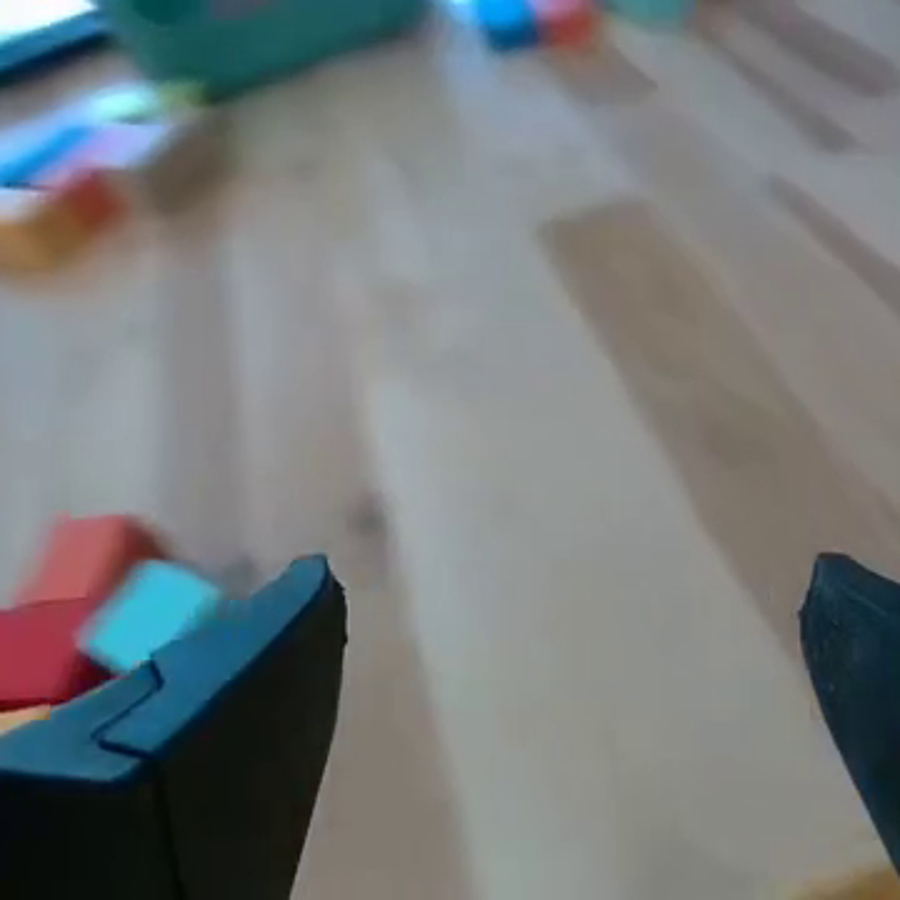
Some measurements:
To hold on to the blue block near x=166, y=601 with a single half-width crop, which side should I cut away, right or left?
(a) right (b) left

a

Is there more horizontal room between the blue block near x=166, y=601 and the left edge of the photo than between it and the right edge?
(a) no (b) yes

a

